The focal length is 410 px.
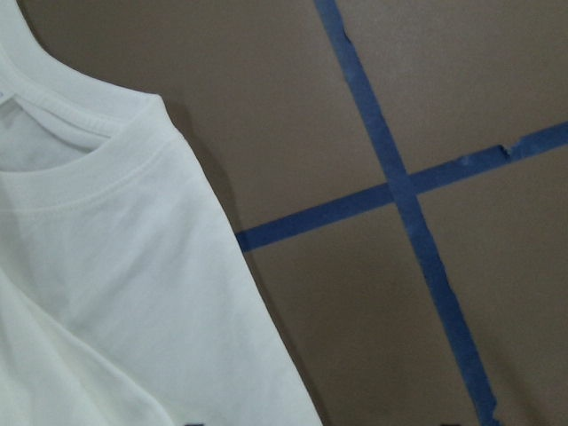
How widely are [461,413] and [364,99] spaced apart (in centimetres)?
14.4

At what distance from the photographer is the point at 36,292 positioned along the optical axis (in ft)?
0.652

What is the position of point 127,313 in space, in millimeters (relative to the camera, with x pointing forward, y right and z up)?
(190, -73, -47)

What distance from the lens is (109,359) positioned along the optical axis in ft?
0.617

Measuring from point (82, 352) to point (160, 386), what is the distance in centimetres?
4.0

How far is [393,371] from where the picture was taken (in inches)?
6.84

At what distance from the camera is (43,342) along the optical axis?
0.191 m

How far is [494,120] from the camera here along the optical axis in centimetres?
18.7

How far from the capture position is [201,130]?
20.5 centimetres

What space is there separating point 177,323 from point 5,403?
88 millimetres

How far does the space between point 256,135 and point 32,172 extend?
118 mm

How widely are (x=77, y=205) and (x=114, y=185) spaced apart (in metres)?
0.022

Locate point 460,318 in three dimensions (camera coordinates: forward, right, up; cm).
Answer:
(17.5, 7.5, -4.5)

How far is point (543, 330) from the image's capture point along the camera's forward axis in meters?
0.168

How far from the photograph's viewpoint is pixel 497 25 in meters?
0.195

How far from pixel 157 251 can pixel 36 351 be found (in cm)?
7.2

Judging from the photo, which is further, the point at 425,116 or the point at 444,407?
the point at 425,116

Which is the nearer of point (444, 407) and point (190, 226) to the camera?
point (444, 407)

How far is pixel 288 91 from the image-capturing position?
20.3cm

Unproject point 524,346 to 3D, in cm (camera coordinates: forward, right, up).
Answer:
(16.8, 9.8, -5.5)

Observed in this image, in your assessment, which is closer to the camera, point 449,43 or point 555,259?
point 555,259
